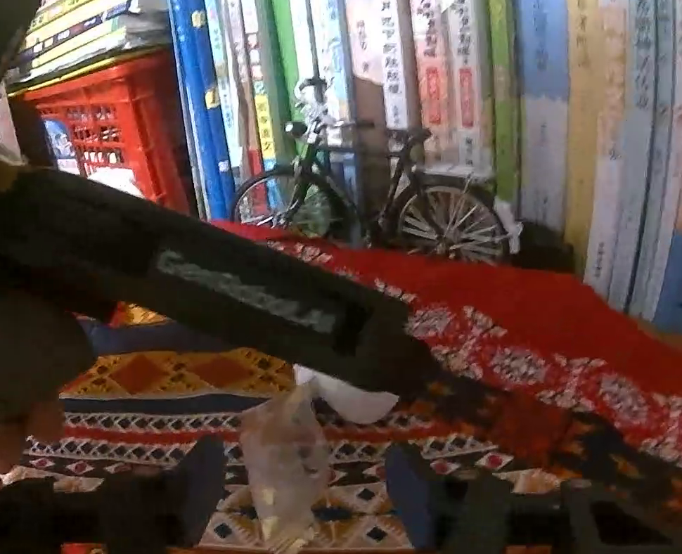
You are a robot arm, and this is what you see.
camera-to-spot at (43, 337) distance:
11.0 centimetres
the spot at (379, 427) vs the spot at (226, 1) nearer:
the spot at (379, 427)
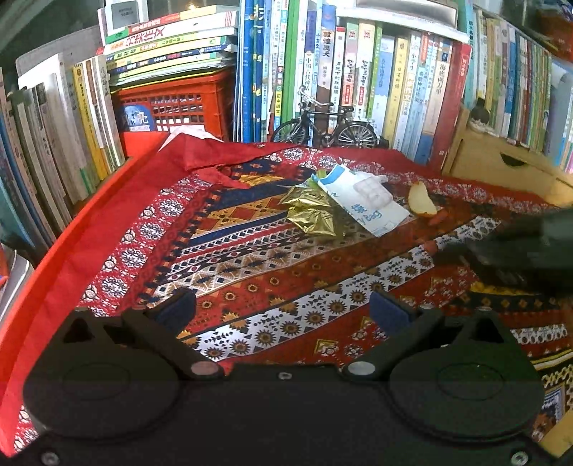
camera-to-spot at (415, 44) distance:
29.8 centimetres
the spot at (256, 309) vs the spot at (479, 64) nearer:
the spot at (256, 309)
